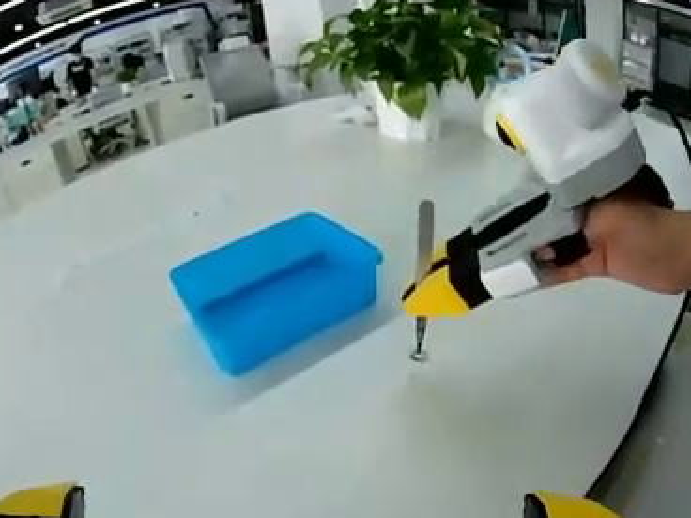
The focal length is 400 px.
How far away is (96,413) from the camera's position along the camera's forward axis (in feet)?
0.896

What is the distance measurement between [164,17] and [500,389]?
5813 mm

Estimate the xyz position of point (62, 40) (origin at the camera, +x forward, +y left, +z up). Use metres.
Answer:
(3.597, 3.549, 3.033)

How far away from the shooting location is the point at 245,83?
7.701 feet

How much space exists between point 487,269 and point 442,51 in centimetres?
56.7

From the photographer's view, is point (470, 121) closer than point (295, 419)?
No

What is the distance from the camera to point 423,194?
567 millimetres

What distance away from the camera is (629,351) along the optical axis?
11.45 inches

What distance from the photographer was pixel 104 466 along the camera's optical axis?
23.1 cm

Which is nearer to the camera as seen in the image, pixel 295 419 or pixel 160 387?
pixel 295 419

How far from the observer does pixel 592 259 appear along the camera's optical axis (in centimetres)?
22.5

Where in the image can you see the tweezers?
[427, 228]

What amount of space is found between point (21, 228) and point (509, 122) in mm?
940

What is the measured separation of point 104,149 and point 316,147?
409.5 cm

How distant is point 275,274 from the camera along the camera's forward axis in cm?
41.9

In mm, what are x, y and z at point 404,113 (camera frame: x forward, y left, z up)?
(710, -116, 277)

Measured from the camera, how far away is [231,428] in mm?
264

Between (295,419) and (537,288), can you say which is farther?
(295,419)

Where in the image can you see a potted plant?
[410,42]
